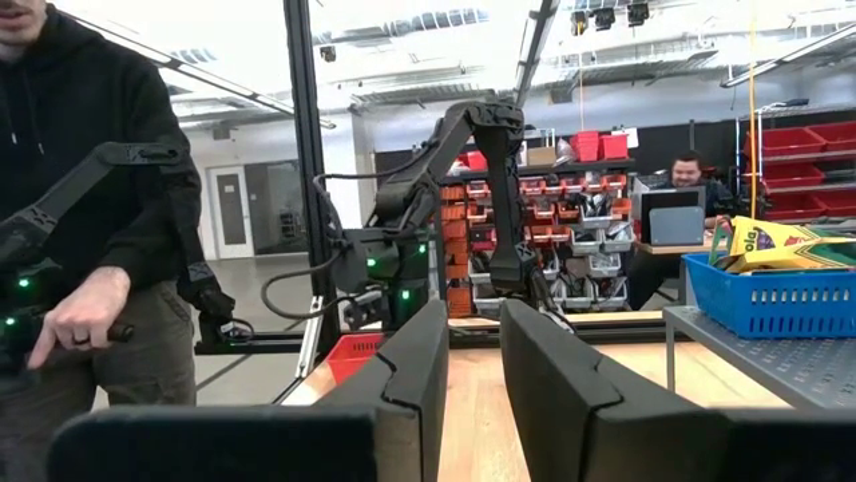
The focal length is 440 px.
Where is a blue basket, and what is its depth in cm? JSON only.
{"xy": [765, 305], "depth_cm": 35.2}
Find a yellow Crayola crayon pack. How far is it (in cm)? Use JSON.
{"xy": [768, 245], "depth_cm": 41.6}
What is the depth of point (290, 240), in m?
4.732
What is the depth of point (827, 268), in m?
0.358
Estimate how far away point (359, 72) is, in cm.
431.7
